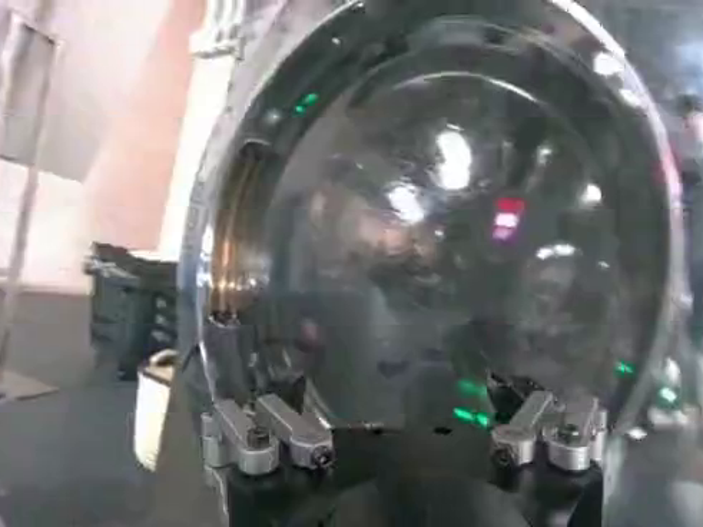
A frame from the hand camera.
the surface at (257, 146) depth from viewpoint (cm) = 49.0
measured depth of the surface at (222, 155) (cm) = 49.6
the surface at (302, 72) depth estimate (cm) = 45.7
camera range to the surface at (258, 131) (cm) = 48.5
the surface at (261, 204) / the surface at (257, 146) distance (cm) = 5.8
